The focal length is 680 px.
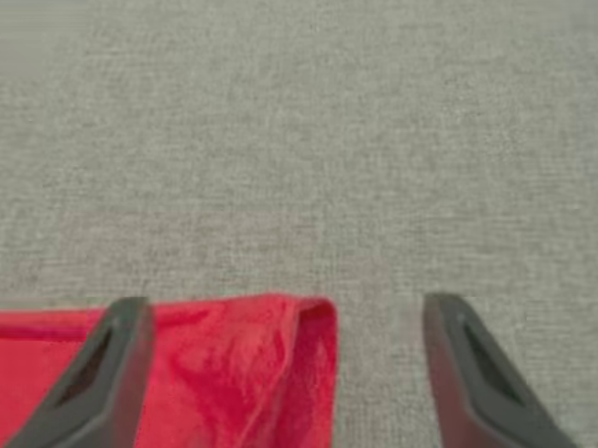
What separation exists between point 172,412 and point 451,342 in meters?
0.065

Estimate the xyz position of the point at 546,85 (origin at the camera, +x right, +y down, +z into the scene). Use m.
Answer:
(0.073, -0.041, 0.208)

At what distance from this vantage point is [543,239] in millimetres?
167

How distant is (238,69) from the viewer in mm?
220

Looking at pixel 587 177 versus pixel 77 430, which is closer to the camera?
pixel 77 430

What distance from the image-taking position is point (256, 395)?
0.134 meters

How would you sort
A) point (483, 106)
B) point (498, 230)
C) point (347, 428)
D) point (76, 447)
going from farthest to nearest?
point (483, 106)
point (498, 230)
point (347, 428)
point (76, 447)

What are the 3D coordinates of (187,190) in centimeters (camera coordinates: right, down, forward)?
(-3.0, -0.9, 18.2)

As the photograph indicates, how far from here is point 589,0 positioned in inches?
9.55

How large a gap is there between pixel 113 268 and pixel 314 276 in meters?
0.049

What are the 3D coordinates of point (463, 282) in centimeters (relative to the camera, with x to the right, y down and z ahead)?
(3.8, 1.4, 15.9)

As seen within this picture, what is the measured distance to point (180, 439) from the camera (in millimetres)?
131

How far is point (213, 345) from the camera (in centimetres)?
14.2

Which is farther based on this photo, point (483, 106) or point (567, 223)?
point (483, 106)

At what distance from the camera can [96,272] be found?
6.45 inches

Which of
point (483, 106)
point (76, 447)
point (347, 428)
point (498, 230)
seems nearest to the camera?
point (76, 447)

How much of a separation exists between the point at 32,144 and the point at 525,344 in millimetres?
146

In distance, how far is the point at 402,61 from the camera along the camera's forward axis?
0.220 m

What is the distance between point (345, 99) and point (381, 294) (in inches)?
2.85

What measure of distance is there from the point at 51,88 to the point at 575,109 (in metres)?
0.160

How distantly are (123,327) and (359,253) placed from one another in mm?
82

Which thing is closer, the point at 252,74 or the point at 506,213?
the point at 506,213

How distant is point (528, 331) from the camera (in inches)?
5.92
